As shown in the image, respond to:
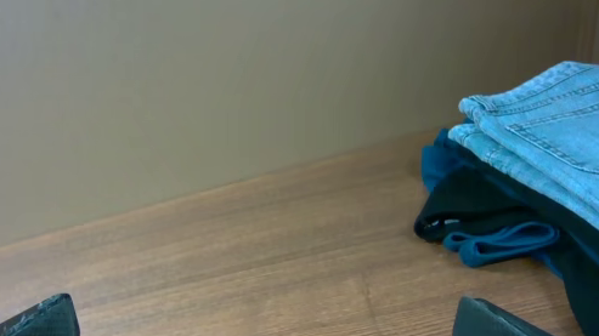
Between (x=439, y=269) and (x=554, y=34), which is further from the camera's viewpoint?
(x=554, y=34)

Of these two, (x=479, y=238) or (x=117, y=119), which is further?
(x=117, y=119)

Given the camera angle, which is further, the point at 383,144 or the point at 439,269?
the point at 383,144

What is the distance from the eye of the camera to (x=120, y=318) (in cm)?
39.4

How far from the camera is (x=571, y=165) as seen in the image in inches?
13.72

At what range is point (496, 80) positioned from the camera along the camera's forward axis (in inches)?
24.08

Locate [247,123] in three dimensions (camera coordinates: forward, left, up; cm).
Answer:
(58.7, 7.9, 6.7)

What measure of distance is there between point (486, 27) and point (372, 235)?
364mm

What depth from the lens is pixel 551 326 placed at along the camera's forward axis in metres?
0.284

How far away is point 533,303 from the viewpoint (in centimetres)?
30.4

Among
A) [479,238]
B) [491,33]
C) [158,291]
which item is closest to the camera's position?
[479,238]

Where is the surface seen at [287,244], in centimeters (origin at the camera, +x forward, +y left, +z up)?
(44.3, 1.4, -8.6)

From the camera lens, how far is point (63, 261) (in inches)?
20.78

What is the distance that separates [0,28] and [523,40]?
2.360ft

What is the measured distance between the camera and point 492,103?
1.562 ft

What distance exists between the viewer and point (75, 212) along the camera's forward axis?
614 millimetres

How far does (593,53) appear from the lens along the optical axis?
615 mm

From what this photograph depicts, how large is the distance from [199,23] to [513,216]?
429mm

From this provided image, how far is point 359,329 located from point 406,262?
0.286 feet

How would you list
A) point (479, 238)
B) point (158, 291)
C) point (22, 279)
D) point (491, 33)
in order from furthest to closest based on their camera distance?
point (491, 33) → point (22, 279) → point (158, 291) → point (479, 238)

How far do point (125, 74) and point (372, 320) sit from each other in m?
0.446

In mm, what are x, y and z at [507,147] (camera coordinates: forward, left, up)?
(409, -208, 21)

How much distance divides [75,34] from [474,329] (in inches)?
22.52
